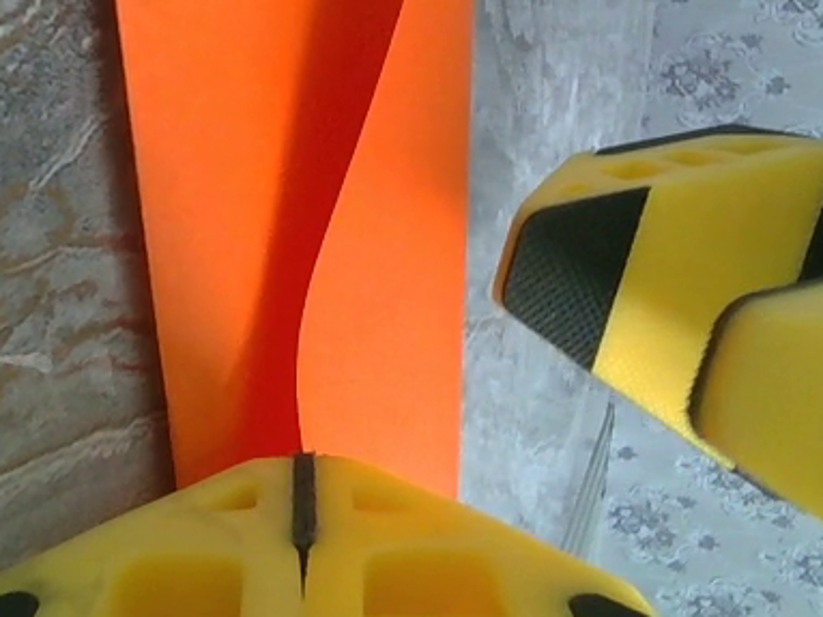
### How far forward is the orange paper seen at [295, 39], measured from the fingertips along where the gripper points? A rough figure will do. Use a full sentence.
The orange paper seen at [295, 39] lies ahead of the gripper tips, along the gripper axis, by 2 cm.

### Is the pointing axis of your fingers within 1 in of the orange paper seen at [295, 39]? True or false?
False

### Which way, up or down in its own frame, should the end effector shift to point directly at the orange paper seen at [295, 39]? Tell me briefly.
It's up in the gripper's frame.

